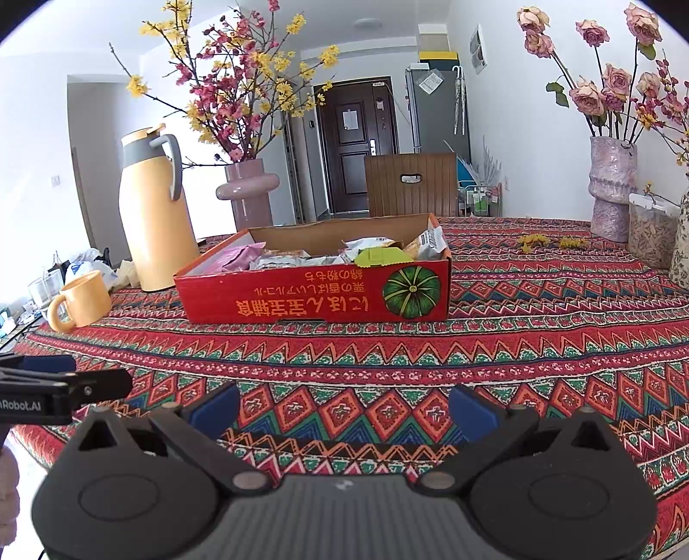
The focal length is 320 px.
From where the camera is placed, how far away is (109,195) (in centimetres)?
292.3

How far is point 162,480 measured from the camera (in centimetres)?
4.9

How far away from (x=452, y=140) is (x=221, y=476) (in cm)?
335.6

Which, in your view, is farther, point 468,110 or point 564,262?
point 468,110

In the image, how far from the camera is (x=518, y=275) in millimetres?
417

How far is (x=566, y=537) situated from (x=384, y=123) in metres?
5.127

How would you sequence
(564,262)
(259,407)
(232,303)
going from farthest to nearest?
1. (564,262)
2. (232,303)
3. (259,407)

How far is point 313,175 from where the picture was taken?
4147mm

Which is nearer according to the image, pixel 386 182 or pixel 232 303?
pixel 232 303

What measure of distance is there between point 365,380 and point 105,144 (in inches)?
168.37

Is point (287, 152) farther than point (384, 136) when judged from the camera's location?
No

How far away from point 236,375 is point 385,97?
16.439ft

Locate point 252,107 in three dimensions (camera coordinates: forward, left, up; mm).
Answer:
(578, 204, 447)

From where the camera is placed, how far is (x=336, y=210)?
4888mm

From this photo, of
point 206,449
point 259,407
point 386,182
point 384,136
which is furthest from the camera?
point 384,136

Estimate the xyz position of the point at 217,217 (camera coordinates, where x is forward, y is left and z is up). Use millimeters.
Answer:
(2811, 1224, 894)

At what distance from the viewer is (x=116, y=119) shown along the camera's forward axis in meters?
2.516

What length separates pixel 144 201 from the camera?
0.472 meters

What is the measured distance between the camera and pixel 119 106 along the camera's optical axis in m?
2.438

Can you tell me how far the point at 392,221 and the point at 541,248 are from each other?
289 millimetres

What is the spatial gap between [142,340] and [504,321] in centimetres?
45.3

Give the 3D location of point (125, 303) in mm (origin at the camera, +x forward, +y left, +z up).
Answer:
(517, 427, 16)

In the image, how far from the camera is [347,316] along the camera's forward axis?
34.9 centimetres
